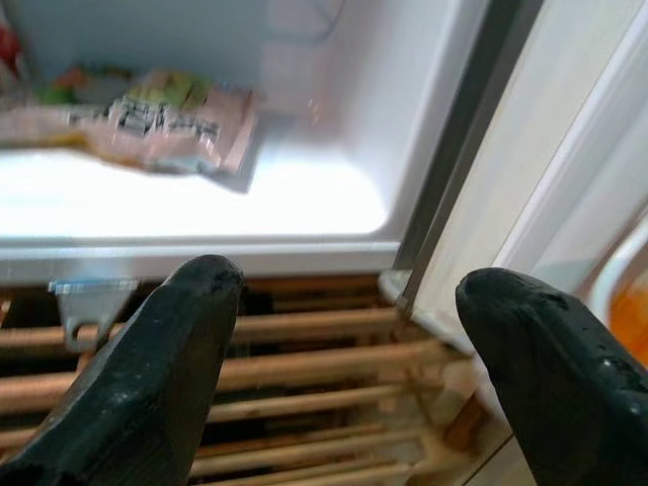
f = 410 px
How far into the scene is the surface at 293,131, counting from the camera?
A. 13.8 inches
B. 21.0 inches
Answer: A.
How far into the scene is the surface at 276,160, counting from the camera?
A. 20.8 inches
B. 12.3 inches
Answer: B.
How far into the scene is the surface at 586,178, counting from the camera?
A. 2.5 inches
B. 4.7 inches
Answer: B.
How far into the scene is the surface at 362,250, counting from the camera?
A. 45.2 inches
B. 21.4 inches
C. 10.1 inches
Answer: C.
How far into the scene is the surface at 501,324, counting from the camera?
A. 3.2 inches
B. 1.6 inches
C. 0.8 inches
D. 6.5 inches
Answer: A.
